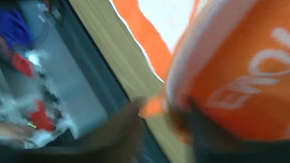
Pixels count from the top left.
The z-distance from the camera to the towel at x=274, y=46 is 15.2 centimetres.
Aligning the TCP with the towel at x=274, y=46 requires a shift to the right.
